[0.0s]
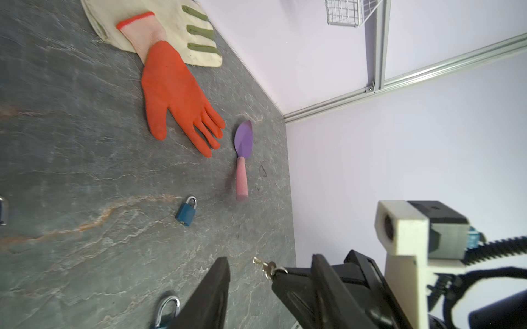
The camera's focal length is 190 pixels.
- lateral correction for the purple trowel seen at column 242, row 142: left
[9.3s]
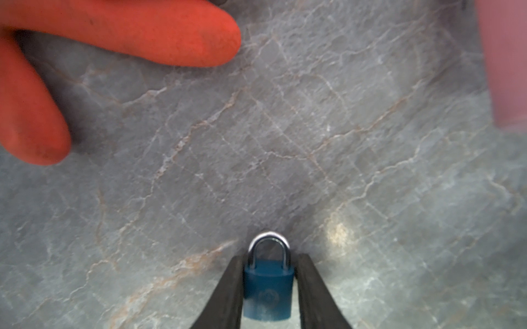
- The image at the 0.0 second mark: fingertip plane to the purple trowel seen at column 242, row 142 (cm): 37.9
